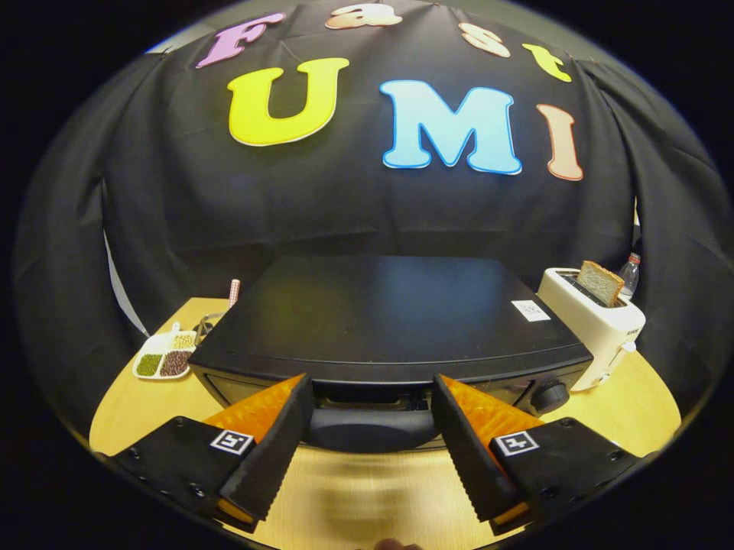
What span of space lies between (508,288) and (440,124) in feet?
1.576

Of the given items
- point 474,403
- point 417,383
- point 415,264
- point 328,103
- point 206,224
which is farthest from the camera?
point 206,224

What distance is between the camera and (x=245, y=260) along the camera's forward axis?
1.884 feet

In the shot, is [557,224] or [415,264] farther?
[557,224]

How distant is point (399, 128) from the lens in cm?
46.2

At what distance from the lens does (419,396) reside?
0.439 feet

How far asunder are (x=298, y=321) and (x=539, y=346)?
0.191 meters

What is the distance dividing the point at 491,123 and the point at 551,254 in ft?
1.566

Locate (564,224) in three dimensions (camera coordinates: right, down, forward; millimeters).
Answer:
(602, -184, 556)

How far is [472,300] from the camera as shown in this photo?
21.4 cm

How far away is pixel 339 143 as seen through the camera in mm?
476

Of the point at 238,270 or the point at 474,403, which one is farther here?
the point at 238,270

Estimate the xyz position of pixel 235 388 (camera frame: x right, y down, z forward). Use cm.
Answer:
(-9.6, 9.3, 14.1)

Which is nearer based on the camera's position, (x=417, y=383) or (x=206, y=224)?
(x=417, y=383)

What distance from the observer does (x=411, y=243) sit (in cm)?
57.7

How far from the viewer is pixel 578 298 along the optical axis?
0.264 metres

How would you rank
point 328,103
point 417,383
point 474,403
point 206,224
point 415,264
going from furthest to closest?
point 206,224, point 328,103, point 415,264, point 417,383, point 474,403

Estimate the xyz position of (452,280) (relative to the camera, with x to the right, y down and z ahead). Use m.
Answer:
(0.092, 0.007, 0.255)

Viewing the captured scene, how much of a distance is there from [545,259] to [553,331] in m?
0.597

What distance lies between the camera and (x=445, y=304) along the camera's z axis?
21.0 cm

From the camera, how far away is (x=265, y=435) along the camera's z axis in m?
0.070

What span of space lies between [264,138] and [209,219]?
26.9 cm

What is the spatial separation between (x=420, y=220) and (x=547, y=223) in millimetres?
399
